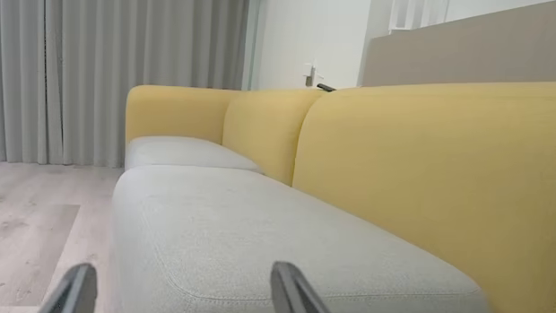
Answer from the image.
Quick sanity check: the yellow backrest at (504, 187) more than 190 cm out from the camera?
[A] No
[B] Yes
A
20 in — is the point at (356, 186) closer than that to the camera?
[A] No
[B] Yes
A
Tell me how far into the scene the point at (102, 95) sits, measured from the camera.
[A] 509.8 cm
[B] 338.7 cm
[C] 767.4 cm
B
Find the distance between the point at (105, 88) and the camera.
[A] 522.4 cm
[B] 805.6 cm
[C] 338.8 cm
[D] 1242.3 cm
C
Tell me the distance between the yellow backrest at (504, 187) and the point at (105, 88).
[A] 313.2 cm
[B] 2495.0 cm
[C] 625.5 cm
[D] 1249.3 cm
A
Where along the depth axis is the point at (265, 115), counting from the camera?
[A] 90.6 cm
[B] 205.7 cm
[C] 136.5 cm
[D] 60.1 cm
B
